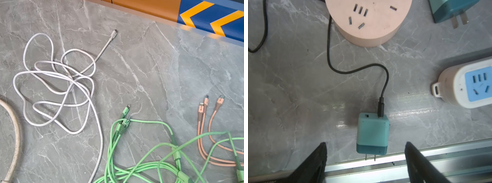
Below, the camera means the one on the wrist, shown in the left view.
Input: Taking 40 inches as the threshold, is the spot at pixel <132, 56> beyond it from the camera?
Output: no
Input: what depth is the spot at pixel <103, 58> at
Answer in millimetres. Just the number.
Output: 420
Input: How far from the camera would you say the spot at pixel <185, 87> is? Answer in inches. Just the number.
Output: 14.1
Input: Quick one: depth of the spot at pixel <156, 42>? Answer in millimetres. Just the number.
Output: 432
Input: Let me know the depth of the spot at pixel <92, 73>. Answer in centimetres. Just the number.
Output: 38.7
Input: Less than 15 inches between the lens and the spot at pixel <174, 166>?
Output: yes
